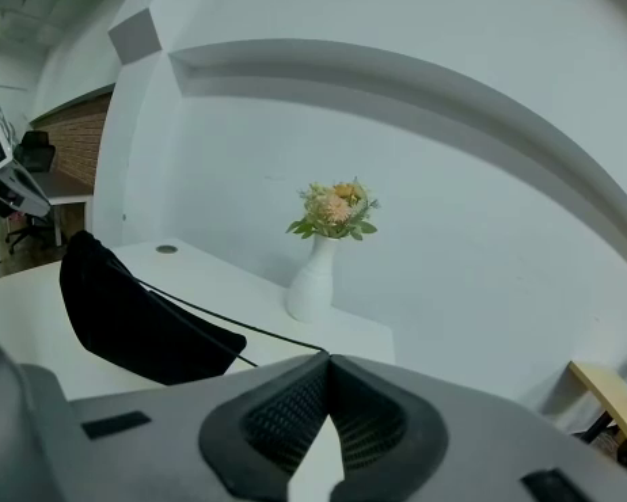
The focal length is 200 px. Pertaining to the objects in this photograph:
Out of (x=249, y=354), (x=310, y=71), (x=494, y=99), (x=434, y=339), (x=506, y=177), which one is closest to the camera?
(x=249, y=354)

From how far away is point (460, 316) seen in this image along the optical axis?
628 millimetres

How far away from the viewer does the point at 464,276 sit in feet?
1.963

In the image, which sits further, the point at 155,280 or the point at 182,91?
the point at 182,91

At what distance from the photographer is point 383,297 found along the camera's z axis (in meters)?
0.691

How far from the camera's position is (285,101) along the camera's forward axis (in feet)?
2.106

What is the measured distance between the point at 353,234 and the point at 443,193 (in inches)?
15.30

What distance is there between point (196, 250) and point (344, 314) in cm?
51.2

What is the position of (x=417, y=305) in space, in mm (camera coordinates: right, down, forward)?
(369, 199, 664)

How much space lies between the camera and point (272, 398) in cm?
6.4

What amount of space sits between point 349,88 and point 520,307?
1031mm

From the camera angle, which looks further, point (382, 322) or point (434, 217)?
point (382, 322)

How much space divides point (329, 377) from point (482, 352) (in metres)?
0.926

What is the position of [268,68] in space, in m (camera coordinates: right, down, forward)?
(-0.189, -0.693, 0.629)

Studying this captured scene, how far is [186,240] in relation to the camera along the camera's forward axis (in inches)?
34.70

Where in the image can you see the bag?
(118,311)

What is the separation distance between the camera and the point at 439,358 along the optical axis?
68.0cm

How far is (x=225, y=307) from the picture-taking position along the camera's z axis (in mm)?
426
